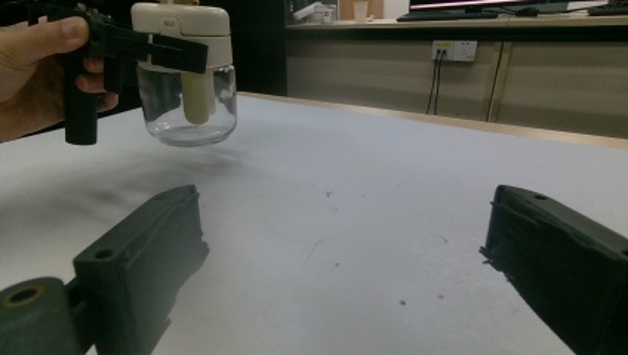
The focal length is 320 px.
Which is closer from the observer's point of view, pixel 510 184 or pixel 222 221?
pixel 222 221

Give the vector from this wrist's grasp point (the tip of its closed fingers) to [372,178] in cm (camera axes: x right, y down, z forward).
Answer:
(4.6, -0.5, 18.7)

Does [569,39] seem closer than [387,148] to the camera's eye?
No

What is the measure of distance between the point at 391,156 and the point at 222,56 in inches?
7.53

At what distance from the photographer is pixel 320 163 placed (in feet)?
1.101

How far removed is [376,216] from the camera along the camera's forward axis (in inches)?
9.66

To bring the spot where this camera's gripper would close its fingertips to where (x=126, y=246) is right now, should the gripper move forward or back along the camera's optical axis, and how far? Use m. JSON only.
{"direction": "back", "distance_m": 0.049}

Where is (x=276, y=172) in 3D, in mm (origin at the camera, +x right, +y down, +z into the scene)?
(-37, -5, 323)

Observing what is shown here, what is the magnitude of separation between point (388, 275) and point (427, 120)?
14.64 inches

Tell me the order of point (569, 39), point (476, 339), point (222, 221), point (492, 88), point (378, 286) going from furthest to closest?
point (492, 88), point (569, 39), point (222, 221), point (378, 286), point (476, 339)

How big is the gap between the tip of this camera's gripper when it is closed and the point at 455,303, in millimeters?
108

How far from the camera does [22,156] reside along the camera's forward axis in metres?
0.402

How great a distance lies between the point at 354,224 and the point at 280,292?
0.080 metres

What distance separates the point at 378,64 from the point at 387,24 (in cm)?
17.8

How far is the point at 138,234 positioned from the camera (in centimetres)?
6.7

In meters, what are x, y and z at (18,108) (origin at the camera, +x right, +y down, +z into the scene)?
(-0.227, -0.053, 0.246)

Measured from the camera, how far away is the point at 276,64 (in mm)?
1362

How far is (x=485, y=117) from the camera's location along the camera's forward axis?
4.545ft

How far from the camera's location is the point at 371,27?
1.423 meters

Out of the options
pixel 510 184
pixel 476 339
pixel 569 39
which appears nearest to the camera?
pixel 476 339

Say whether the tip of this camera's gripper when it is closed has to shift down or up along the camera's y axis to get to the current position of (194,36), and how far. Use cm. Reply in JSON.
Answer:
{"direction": "up", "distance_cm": 12.0}

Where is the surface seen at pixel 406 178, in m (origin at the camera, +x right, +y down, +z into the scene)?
(0.085, 0.001, 0.296)

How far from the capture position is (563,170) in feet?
0.959

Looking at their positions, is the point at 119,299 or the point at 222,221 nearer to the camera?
the point at 119,299

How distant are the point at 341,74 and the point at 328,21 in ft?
0.975

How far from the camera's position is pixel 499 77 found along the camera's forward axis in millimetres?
1288

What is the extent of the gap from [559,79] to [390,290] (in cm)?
140.3
